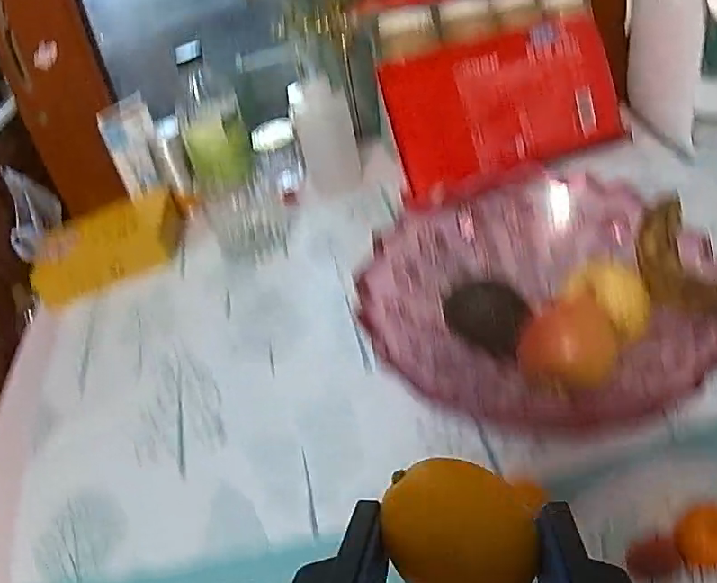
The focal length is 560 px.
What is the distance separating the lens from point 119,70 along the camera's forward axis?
0.64 meters

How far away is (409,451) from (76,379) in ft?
1.15

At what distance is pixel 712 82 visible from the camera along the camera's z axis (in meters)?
0.49

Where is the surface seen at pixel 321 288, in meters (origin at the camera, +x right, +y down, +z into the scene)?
(-0.034, -0.003, 0.515)

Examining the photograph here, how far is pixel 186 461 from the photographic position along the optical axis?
1.316ft

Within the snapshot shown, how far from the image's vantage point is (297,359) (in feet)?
1.49

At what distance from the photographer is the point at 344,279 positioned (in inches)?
20.40

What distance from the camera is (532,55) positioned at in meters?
0.53

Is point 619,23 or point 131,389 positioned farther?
point 619,23

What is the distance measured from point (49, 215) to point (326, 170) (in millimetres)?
1570

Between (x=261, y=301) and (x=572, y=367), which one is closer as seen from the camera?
(x=572, y=367)

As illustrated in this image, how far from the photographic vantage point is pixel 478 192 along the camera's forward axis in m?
0.47

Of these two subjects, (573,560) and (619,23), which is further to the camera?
(619,23)

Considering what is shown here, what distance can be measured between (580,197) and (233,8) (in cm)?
48.6

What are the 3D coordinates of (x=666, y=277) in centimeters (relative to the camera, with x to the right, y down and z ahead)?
(21.0, -1.5, 34.1)

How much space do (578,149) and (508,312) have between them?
13.57 inches

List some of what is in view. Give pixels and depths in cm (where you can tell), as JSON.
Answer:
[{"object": "yellow fruit", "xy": [614, 292], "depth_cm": 34.8}, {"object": "apple", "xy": [567, 342], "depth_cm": 32.1}, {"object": "pink glass bowl", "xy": [448, 382]}, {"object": "dark fruit", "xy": [486, 315], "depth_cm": 37.9}, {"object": "red box", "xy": [502, 108], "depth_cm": 53.7}, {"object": "yellow box", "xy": [111, 247], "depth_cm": 57.8}]

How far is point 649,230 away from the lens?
0.37m
